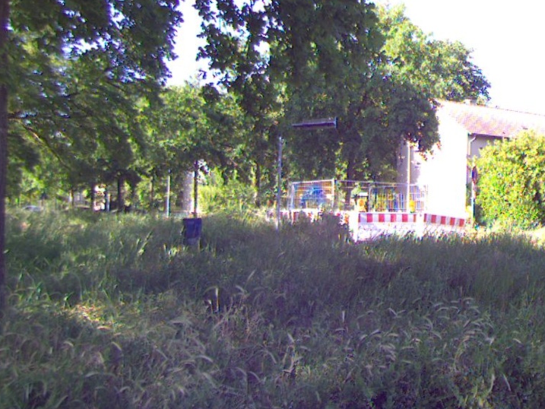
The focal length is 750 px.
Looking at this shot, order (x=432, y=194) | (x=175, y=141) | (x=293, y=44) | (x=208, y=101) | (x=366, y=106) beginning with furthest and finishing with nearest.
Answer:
(x=432, y=194)
(x=175, y=141)
(x=366, y=106)
(x=208, y=101)
(x=293, y=44)

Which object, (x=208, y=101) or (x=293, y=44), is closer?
(x=293, y=44)

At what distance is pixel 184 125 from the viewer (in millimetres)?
41796

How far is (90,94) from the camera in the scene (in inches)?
1256

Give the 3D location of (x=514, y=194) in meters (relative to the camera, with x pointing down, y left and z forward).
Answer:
(-0.60, -15.05, 44.97)

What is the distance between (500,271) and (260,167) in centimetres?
3125

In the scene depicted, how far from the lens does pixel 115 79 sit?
114ft

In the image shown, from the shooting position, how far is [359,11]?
6.21 metres

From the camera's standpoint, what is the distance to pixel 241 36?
26.1 ft

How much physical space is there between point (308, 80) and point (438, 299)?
2.51 m

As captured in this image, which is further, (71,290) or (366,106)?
(366,106)

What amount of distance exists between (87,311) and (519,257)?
5794 millimetres

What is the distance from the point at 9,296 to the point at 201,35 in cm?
303

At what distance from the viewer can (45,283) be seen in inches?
329

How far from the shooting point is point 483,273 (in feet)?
26.4

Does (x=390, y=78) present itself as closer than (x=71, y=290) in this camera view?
No

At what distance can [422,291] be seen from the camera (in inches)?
290

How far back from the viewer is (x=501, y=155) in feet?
152

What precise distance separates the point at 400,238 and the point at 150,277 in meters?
3.32

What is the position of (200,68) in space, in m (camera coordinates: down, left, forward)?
(-1.37, 0.73, 8.01)

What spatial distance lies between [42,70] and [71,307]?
27.9 m

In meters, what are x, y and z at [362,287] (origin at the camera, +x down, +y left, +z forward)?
(0.90, -1.02, 8.36)

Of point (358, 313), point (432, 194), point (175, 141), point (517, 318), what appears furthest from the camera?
point (432, 194)
